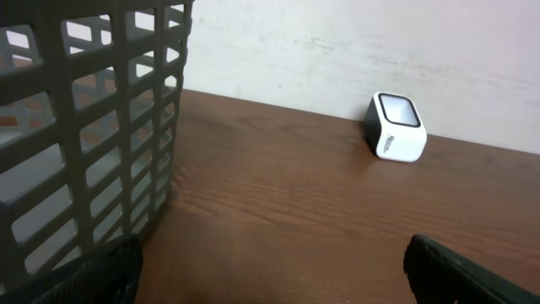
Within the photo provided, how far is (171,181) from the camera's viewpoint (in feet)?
1.13

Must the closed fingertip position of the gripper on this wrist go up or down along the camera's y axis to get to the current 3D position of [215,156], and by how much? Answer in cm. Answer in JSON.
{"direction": "up", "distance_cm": 2.8}

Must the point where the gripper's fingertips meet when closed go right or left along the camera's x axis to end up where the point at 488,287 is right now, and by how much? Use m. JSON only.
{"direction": "right", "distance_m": 0.049}

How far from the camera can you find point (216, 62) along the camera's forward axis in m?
0.55

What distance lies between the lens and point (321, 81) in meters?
0.56

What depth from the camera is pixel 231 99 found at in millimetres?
578

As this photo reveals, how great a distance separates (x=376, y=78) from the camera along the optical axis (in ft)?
1.83

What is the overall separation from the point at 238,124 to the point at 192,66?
0.558ft

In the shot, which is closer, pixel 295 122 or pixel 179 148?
pixel 179 148

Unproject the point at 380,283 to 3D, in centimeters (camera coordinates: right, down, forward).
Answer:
(11.3, 13.6, 28.2)

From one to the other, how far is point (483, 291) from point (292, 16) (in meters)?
0.53

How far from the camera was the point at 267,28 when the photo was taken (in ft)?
1.69

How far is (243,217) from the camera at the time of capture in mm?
319

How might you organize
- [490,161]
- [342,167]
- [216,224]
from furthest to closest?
[490,161] > [342,167] > [216,224]

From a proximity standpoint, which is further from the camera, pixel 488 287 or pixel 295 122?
pixel 295 122

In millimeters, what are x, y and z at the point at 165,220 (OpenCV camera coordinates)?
(-114, 73, 293)

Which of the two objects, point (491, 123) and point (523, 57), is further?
point (491, 123)

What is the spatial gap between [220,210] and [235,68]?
335 mm

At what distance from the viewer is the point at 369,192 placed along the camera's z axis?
0.41m

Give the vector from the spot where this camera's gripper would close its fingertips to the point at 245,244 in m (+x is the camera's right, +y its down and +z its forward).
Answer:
(-0.028, 0.063, 0.194)

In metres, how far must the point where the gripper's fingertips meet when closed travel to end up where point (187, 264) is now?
0.19

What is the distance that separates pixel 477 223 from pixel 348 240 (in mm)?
219

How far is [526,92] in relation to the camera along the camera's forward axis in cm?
56.5

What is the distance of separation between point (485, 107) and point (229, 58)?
21.85 inches

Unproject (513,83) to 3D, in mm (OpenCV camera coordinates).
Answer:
(495, -142, 556)

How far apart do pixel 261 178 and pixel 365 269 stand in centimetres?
17.2

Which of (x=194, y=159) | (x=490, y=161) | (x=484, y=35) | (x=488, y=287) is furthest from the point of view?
(x=490, y=161)
